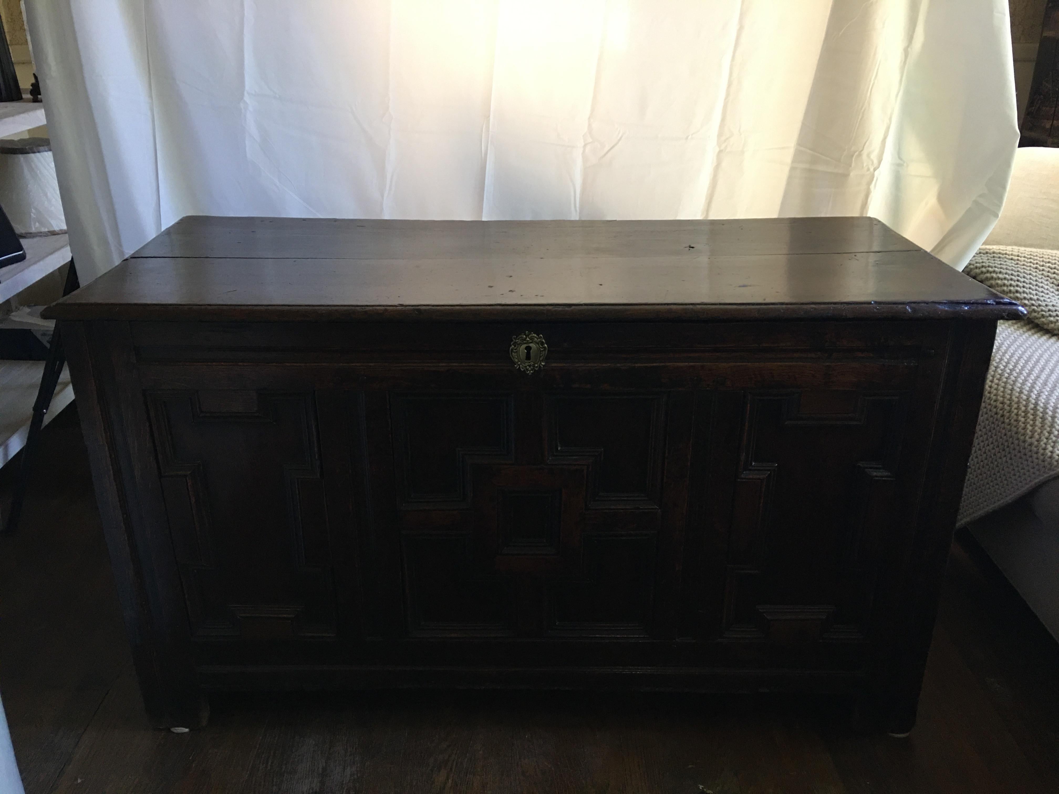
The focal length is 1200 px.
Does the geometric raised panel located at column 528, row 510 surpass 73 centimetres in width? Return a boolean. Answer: false
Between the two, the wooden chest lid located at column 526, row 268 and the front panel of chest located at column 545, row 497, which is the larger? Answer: That would be the wooden chest lid.
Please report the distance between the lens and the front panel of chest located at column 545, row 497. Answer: That's 154 centimetres.
